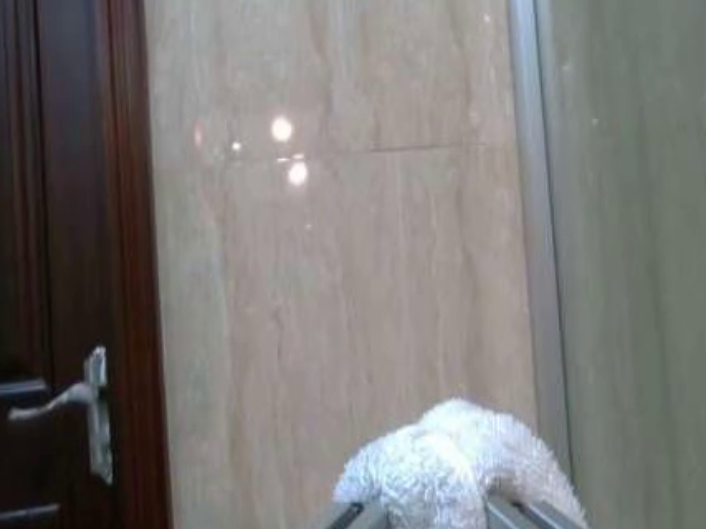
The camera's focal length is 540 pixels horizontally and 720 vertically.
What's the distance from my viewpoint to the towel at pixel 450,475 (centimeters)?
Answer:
17.0 cm
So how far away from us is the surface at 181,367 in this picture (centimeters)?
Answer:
71.8 cm
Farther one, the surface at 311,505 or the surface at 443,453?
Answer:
the surface at 311,505
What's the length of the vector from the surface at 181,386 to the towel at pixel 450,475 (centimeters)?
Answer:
60.5 cm
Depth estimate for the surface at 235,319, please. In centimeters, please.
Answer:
72.5 cm
